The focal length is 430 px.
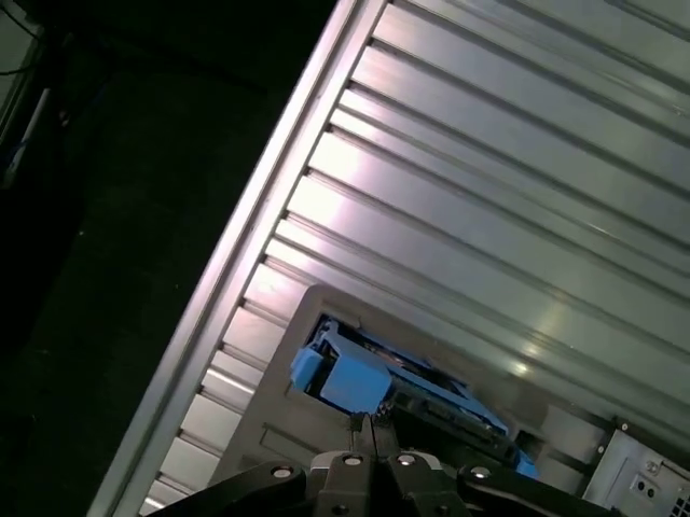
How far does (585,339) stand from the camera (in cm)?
34.5

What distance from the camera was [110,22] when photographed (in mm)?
1165

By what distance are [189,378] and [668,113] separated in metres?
0.45

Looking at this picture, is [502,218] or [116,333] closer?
[502,218]

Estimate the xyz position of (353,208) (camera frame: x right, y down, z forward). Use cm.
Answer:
(0.6, -4.5, 34.7)

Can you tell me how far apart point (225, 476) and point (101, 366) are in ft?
3.32

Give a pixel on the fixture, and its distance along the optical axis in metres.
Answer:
(271, 432), 0.329 metres

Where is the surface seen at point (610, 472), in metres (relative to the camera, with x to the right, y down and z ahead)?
(0.209, 0.164, 0.331)

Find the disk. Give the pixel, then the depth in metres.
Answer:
(431, 404), 0.194 metres

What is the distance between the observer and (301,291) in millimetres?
346

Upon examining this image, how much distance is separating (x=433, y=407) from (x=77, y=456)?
1.33m

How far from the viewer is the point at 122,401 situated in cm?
116.0

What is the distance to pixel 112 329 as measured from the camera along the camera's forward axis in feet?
3.80

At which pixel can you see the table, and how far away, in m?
(485, 162), 0.346 m

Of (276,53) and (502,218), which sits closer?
(502,218)

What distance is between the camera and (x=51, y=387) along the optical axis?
1.16 meters

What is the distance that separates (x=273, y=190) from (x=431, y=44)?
0.18 meters

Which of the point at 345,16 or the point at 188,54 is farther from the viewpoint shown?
the point at 188,54

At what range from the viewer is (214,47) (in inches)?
45.74

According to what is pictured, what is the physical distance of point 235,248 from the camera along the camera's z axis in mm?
348
